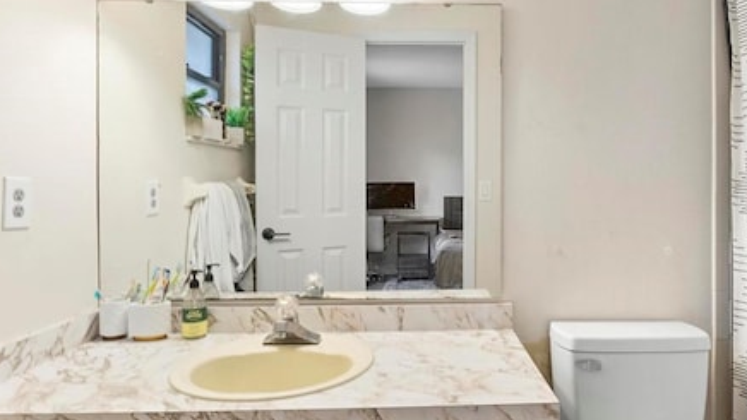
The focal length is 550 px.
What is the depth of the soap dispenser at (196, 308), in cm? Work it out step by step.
Edges: (194, 270), (194, 339)
Actual size ≈ 19.2 cm
Apparent size = 339 - 270 = 69 px
Distance from the camera = focal length · actual size / apparent size = 550 · 19.2 / 69 = 153.0 cm
